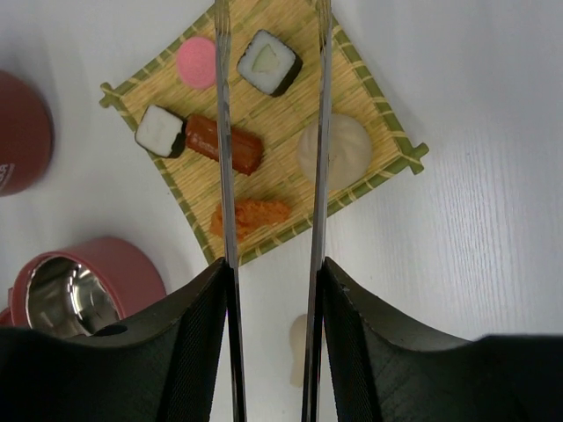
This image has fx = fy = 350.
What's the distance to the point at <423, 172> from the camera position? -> 279 mm.
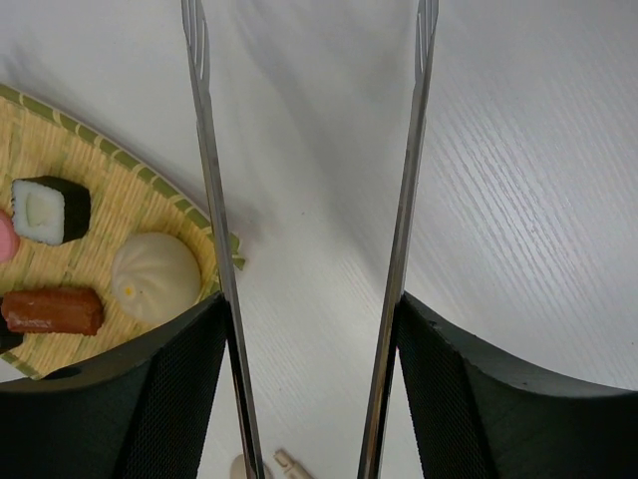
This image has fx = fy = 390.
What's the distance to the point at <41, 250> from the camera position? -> 291 mm.
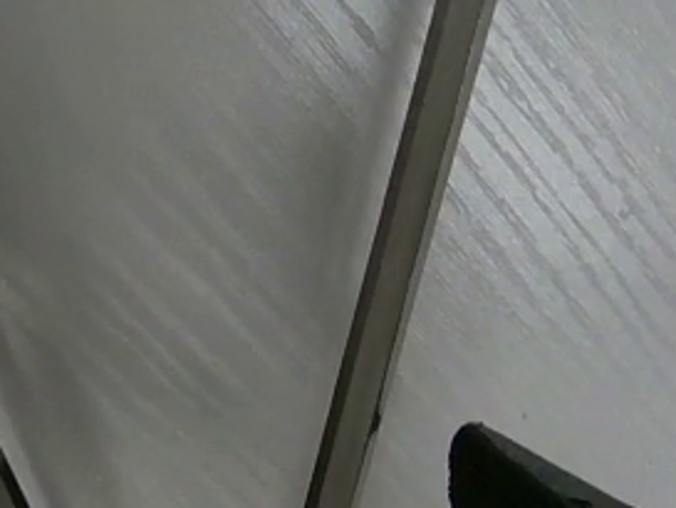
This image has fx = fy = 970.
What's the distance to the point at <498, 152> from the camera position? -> 160 mm.
